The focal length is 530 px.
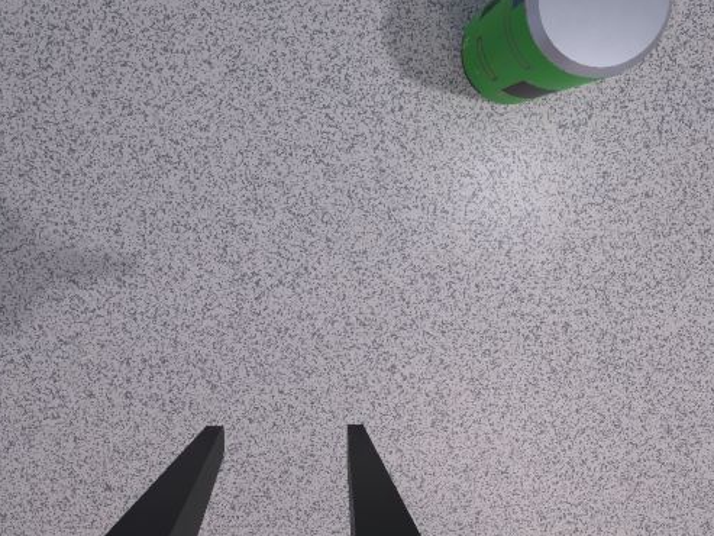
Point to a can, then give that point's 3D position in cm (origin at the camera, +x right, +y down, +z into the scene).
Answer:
(571,15), at (9.2, -10.9, 22.5)

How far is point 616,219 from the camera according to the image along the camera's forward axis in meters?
0.371

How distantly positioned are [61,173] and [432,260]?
25.1cm

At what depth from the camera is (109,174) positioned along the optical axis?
0.345 metres

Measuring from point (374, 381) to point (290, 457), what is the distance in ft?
0.271

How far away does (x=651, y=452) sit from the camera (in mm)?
408

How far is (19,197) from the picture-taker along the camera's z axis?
34.4 centimetres

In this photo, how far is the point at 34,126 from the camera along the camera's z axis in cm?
33.6

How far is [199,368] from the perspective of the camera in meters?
0.374

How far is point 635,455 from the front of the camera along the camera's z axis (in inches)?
16.06

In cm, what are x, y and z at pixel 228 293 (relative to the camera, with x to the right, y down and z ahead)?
(-8.8, 1.7, 36.5)

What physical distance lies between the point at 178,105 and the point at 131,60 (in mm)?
39

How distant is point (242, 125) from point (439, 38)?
0.139 m

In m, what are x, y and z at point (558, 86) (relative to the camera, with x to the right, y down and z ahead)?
(0.100, -0.090, 0.262)

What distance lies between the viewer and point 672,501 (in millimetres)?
418
